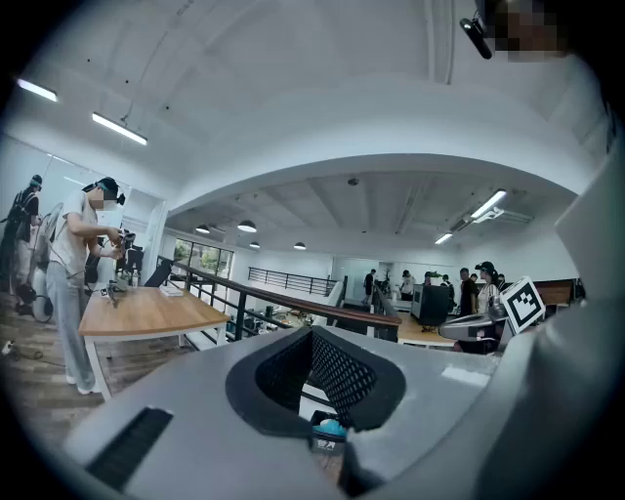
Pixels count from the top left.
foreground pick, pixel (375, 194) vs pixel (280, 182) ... pixel (280, 182)
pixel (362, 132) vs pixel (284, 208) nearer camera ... pixel (362, 132)
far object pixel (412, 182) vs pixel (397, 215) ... pixel (397, 215)
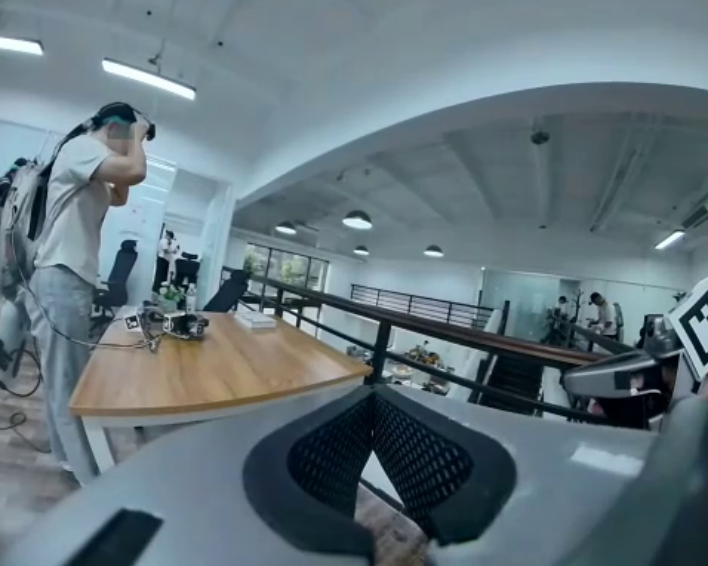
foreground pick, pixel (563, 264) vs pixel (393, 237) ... pixel (563, 264)
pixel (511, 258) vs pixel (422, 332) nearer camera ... pixel (422, 332)
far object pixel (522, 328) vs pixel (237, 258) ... pixel (237, 258)
